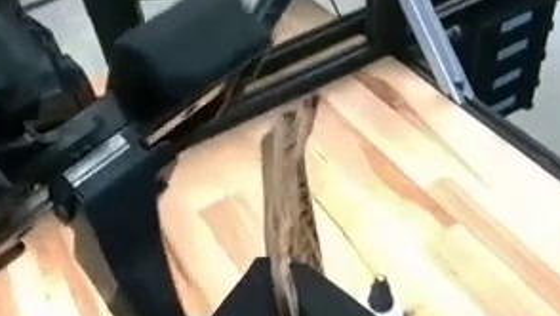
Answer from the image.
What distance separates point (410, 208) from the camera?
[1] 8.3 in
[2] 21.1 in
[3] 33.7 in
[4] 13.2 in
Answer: 2
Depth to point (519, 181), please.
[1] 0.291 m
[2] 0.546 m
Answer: 2
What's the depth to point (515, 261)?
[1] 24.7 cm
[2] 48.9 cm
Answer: 2
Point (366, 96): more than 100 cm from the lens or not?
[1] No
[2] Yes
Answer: 1
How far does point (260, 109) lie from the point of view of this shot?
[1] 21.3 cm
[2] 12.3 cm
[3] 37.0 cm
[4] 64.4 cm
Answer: 4
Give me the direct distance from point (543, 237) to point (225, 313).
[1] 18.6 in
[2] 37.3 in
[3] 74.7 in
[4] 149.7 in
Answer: 1
